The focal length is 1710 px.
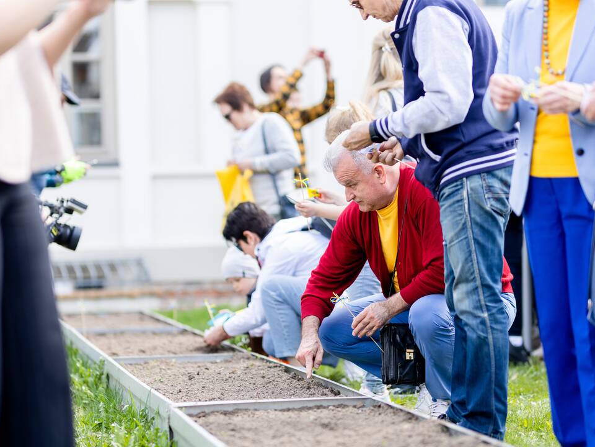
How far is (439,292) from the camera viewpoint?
6424mm

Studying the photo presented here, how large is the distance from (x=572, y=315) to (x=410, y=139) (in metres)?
1.17

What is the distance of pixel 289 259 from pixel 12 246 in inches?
203

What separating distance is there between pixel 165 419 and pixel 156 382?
174 cm

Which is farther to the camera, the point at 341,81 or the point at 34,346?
the point at 341,81

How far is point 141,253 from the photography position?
1791 centimetres

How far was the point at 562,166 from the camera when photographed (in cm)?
500

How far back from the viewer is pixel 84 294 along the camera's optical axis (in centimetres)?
1659

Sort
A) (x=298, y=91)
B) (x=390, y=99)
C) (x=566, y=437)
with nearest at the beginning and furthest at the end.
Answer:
(x=566, y=437)
(x=390, y=99)
(x=298, y=91)

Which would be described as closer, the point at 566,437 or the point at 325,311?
the point at 566,437

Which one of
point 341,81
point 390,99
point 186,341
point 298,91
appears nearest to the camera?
point 390,99

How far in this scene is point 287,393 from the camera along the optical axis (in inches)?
263

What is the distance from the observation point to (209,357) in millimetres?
9050

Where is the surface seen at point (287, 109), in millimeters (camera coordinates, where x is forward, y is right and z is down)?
(13103, -79, -874)

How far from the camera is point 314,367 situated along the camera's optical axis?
685cm

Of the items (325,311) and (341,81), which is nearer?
(325,311)

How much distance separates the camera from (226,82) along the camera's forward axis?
708 inches

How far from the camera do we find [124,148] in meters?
17.9

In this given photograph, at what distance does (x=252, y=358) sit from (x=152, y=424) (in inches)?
103

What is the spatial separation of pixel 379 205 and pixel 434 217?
1.11 ft

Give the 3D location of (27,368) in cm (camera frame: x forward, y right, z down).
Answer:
(376, -59, 32)

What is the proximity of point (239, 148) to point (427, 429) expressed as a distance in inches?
288

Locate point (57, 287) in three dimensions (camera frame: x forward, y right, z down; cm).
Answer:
(1744, -245, 66)
